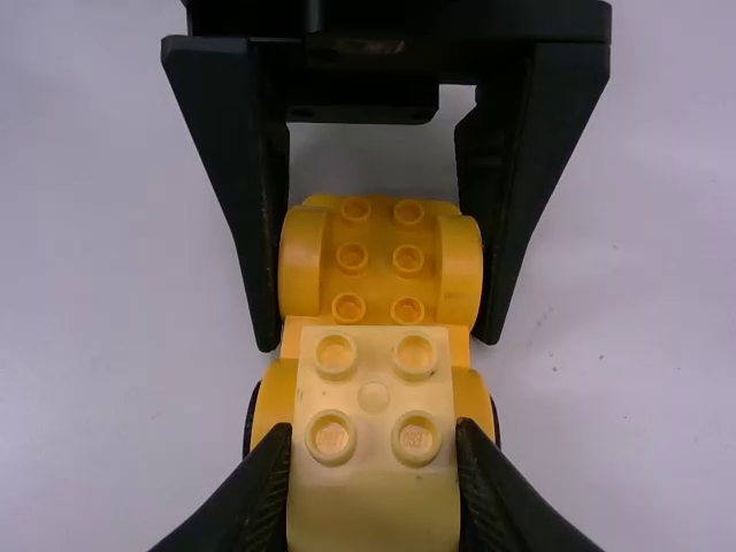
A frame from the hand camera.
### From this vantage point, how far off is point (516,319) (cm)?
That's 15.0 cm.

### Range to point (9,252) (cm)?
Roughly 15.6 cm.

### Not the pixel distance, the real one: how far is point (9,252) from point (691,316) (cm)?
23.7 cm

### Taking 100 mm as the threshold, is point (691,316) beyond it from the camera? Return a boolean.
true

